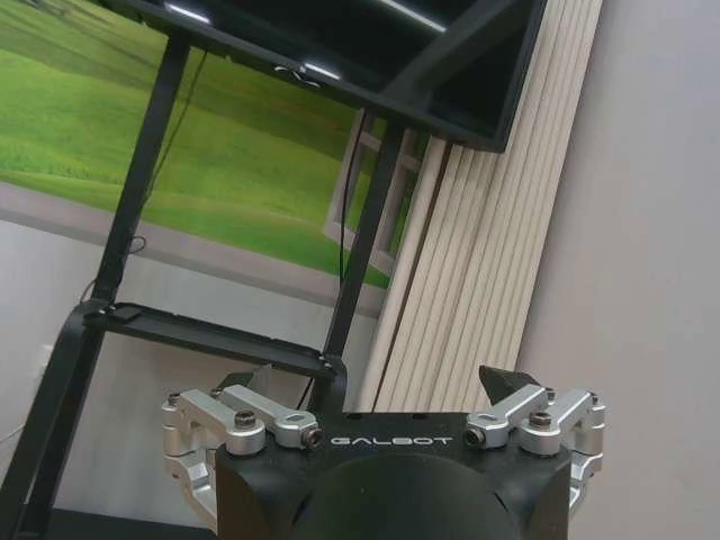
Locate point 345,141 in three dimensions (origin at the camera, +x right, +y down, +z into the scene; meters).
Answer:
(-0.025, -0.348, 1.164)

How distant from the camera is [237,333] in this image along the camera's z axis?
1028 mm

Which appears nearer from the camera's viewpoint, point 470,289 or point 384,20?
point 384,20

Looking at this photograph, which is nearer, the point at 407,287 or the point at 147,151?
the point at 147,151

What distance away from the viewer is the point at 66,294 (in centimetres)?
104.6

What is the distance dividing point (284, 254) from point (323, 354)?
0.912 feet

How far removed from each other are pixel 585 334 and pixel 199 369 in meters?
0.919

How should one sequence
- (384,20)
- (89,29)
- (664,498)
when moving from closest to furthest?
(664,498) → (384,20) → (89,29)

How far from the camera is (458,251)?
1.092m

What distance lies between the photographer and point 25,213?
1.021 meters

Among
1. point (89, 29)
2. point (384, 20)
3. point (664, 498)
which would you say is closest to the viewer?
point (664, 498)

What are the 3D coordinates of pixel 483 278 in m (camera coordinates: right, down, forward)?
(0.319, 0.013, 1.106)

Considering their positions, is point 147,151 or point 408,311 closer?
point 147,151

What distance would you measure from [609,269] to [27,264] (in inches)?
52.10

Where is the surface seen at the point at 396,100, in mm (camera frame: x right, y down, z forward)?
(88, -372, 949)

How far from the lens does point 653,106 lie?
3.155ft

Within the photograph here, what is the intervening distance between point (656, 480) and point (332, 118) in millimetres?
1033

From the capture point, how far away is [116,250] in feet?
3.060

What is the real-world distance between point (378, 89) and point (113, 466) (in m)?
1.091

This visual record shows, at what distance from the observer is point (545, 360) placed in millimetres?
1077

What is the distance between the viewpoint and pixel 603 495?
2.736 ft

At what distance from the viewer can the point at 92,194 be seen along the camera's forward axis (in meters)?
1.048

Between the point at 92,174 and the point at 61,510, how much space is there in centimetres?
78.3
